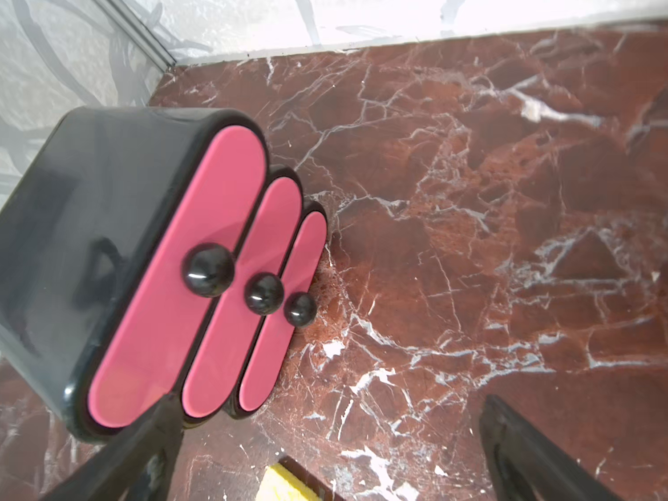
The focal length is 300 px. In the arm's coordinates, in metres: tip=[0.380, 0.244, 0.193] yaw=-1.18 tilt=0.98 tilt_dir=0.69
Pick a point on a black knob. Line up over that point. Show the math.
Black knob: pixel (207, 266)
Going straight down, the gripper lands at: (417, 399)
Offset right in the image ≈ -0.085 m
Offset up in the image ≈ 0.064 m
Image right, in the arm's axes = (cos(yaw), sin(yaw)) = (cos(-1.18), sin(-1.18)) = (0.381, -0.925)
Image up, in the arm's axes = (-sin(yaw), cos(yaw)) = (0.925, 0.381)
Move = offset right × image right + offset up × image up = -0.085 × (0.381, -0.925) + 0.064 × (0.925, 0.381) = (0.027, 0.103) m
Goal = tip + move = (0.380, 0.244) + (0.027, 0.103) = (0.407, 0.347) m
Distance to move = √(0.027² + 0.103²) = 0.106 m
Already lined up (within 0.02 m)? 0.106 ≥ 0.02, so no
